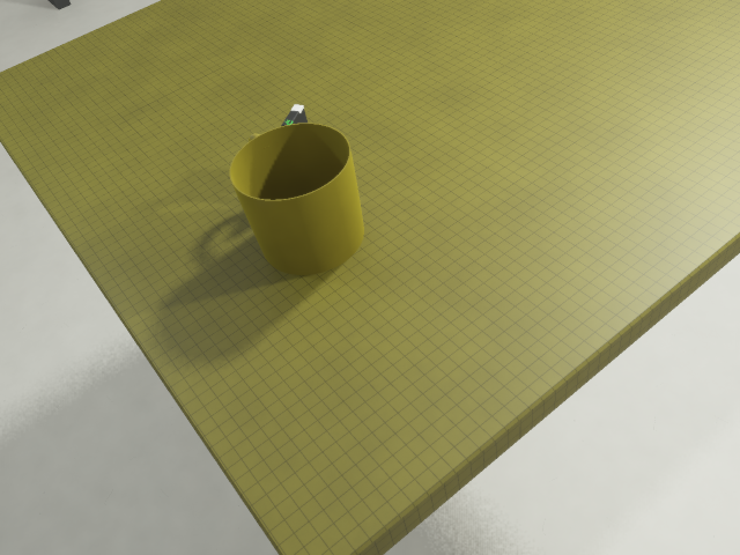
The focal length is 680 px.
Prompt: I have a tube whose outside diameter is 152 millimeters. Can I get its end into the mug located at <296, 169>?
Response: No.

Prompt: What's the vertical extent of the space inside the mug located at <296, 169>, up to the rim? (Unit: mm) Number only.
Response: 77

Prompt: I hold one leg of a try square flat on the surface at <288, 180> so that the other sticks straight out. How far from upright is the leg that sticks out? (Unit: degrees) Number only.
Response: 88

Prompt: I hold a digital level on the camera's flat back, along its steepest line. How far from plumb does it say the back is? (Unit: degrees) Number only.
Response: 46

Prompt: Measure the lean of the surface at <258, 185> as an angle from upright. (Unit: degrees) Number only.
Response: 2

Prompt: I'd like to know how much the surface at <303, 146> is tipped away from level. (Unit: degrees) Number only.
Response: 88

